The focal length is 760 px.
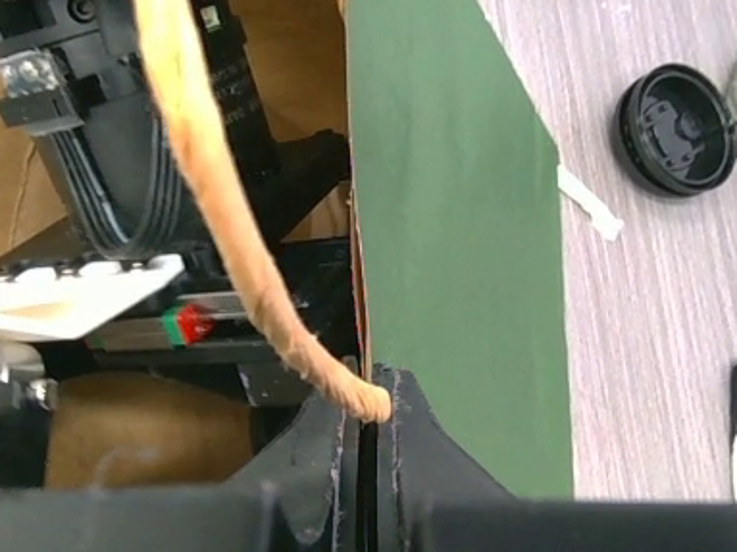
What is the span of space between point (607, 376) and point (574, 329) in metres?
0.035

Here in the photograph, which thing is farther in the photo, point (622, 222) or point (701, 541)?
point (622, 222)

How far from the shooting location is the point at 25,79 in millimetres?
168

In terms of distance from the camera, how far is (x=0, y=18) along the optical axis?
0.168 meters

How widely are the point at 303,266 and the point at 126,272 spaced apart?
0.042 m

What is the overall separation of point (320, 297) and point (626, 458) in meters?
0.352

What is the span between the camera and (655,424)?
46.9 centimetres

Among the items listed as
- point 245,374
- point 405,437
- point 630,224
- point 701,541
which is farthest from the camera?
point 630,224

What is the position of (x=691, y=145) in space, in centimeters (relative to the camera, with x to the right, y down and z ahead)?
(22.7, -9.2, 52.3)

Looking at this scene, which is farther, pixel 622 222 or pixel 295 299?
pixel 622 222

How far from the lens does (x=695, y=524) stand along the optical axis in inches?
1.31

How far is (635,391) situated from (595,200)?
0.128 metres

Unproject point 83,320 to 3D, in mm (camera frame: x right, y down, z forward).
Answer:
(-58, 9, 155)

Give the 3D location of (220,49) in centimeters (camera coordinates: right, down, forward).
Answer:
(-3.6, -5.5, 18.4)

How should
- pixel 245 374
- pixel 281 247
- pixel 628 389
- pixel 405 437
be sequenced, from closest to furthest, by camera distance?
pixel 405 437 < pixel 245 374 < pixel 281 247 < pixel 628 389

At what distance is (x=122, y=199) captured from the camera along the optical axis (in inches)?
6.94

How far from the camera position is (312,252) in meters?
0.192

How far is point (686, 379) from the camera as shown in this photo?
485 millimetres

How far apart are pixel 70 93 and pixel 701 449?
17.38 inches

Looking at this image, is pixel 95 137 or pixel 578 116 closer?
pixel 95 137

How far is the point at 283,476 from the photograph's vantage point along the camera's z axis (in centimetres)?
8.9

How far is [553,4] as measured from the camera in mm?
540

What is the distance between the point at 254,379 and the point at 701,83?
46.5cm
